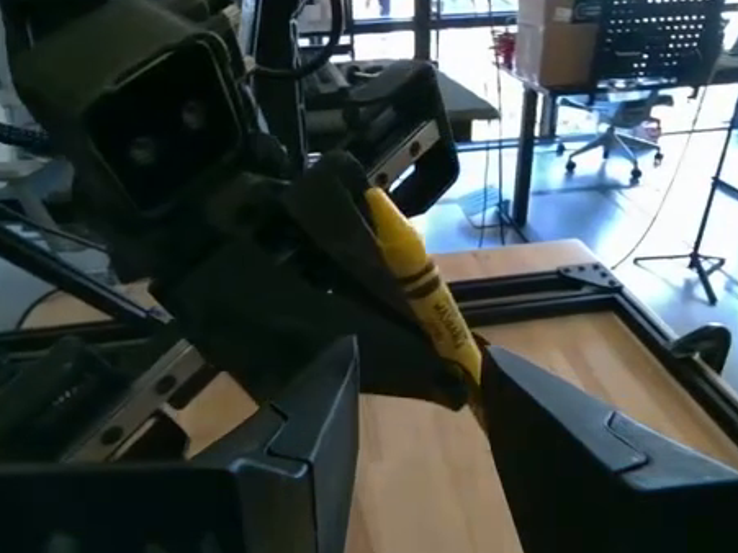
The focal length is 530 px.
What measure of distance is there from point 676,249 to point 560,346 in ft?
7.627

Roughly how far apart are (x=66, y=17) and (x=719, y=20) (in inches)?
97.44

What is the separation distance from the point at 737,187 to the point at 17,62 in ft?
12.174

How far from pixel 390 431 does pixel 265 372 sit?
1.182 feet

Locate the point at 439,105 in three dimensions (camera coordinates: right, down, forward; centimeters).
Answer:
(2.7, -6.6, 20.4)

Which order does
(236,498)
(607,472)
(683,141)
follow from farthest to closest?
(683,141)
(607,472)
(236,498)

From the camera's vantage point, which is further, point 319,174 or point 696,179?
point 696,179

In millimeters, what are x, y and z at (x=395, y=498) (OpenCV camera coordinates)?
(22, 180, 432)

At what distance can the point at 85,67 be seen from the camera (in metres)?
0.144

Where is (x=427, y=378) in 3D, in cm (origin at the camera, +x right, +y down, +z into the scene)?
(1.5, 2.5, 13.3)

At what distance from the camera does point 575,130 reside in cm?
378.5

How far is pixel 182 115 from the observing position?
0.156 metres

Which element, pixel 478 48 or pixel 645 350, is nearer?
pixel 645 350

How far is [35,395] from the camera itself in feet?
0.463

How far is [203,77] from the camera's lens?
15.4 centimetres

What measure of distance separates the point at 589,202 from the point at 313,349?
10.581 ft

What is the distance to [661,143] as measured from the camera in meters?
3.549

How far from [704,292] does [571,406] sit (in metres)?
2.568

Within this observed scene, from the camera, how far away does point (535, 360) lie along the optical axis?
568mm

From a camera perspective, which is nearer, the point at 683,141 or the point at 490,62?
the point at 490,62

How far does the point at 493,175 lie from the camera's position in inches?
127.14

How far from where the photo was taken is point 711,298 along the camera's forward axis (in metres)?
2.184

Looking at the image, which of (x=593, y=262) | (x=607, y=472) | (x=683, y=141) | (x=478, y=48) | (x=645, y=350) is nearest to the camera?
(x=607, y=472)
